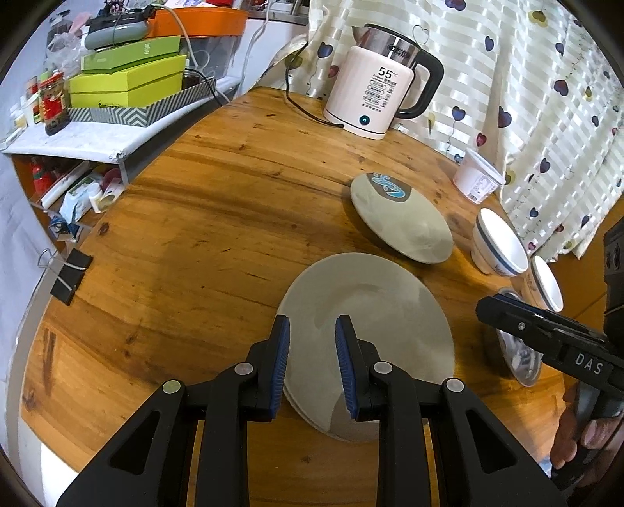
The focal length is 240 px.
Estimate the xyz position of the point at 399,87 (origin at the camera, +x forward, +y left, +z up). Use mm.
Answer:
(341, -170, 330)

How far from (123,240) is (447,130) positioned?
79.0 cm

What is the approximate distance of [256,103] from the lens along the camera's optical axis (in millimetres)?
401

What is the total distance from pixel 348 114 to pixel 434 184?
0.708ft

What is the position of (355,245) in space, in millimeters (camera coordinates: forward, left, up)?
(239, -46, 17)

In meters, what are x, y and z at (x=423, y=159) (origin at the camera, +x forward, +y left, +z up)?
(0.474, -0.262, 0.236)

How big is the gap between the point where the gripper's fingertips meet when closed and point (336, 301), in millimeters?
50

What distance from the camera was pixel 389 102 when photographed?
368mm

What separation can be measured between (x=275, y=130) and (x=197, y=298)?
0.298 m

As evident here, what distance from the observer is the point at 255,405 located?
0.066 meters

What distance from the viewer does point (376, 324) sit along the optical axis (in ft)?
0.585

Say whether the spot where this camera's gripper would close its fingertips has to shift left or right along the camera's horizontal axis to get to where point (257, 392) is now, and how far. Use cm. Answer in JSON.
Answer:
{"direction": "left", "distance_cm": 1.8}

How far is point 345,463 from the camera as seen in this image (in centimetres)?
12.1

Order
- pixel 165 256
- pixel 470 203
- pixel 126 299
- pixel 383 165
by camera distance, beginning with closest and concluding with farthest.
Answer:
1. pixel 126 299
2. pixel 165 256
3. pixel 383 165
4. pixel 470 203

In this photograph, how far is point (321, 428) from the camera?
0.115 meters

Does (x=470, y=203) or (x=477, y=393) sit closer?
(x=477, y=393)

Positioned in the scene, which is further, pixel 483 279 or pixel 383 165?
pixel 383 165

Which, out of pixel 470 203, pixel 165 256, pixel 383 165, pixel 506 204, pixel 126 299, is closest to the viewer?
pixel 126 299

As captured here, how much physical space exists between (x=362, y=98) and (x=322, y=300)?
395mm

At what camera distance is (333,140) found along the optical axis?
0.374 metres

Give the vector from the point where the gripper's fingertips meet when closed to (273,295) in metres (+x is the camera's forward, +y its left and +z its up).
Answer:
(0.053, 0.028, 0.009)

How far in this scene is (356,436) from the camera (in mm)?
115

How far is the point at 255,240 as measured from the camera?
0.207 meters

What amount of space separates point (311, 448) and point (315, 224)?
198 mm

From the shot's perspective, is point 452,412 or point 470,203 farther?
point 470,203

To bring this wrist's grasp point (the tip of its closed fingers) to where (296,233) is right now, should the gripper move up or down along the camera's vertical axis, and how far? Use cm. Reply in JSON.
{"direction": "up", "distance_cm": 6.2}

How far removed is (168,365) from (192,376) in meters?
0.019
